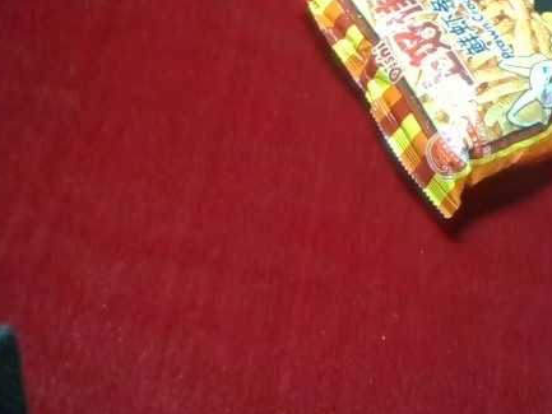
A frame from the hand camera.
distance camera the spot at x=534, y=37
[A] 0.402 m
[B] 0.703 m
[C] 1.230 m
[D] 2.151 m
A
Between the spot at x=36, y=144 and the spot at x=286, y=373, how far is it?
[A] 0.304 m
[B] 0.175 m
B
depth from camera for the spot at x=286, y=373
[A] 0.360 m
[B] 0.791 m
A
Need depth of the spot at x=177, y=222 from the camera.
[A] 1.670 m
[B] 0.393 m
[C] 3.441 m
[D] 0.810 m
B
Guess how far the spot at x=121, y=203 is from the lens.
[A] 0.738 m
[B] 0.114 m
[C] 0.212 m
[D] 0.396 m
D
